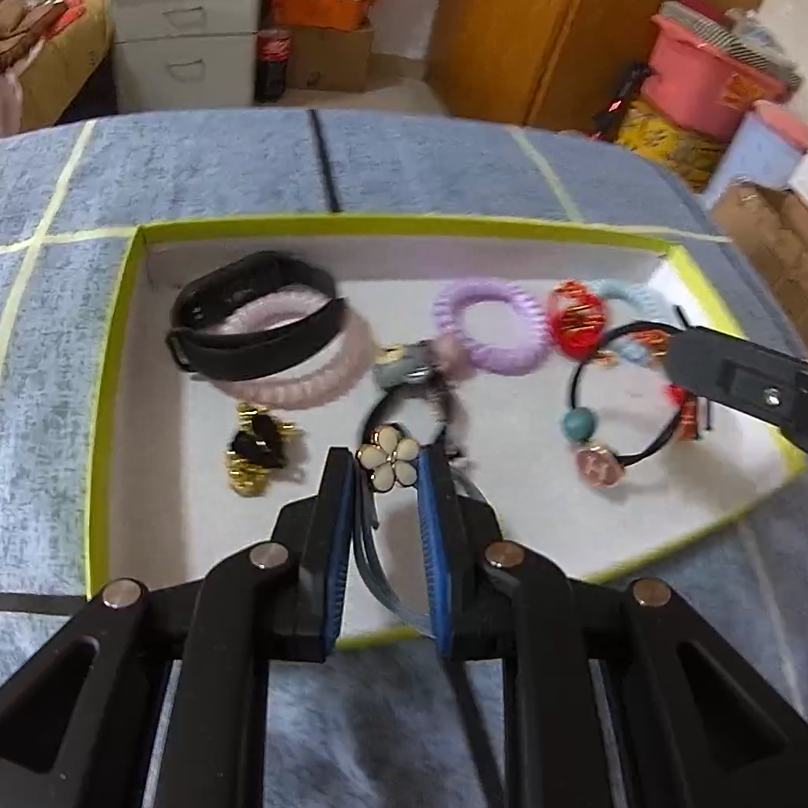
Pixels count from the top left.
**Question:** From the camera's view, does putting your hand on the left side of the cream flower charm located at column 392, row 454 and pushing move the cream flower charm located at column 392, row 454 toward the black wristband located at column 208, row 301?
**Answer:** No

**Question:** If this image loads line by line from the bottom up, which of the black wristband located at column 208, row 301 or the cream flower charm located at column 392, row 454 appears on screen first?
**Answer:** The cream flower charm

**Question:** Which direction, right or left as seen in the image, should the black wristband located at column 208, row 301 be nudged to get it farther from the cream flower charm located at column 392, row 454?
**Answer:** Left

**Question:** Suppose the lens is sharp at the distance of the cream flower charm located at column 392, row 454. Is the black wristband located at column 208, row 301 blurry from being behind the focus or in front of the focus?
**Answer:** Behind the focus

